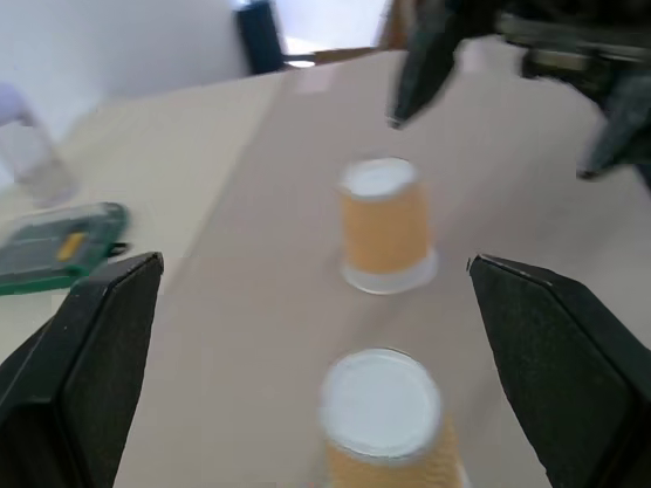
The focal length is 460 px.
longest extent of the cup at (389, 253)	10 centimetres
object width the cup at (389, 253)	6 centimetres
